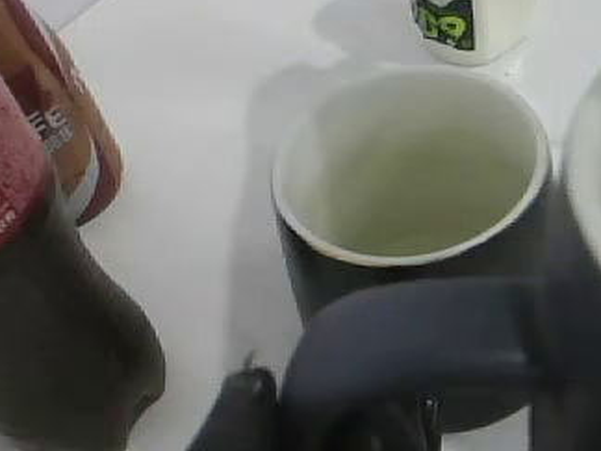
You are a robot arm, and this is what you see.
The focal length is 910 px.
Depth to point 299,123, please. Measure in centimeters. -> Approximately 28.8 centimeters
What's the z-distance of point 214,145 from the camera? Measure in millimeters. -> Approximately 421 millimeters
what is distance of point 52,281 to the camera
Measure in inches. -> Approximately 10.4 inches
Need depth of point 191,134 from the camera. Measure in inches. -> Approximately 17.0 inches
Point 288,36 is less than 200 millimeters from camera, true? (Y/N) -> N
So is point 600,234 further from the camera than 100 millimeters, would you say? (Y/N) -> N
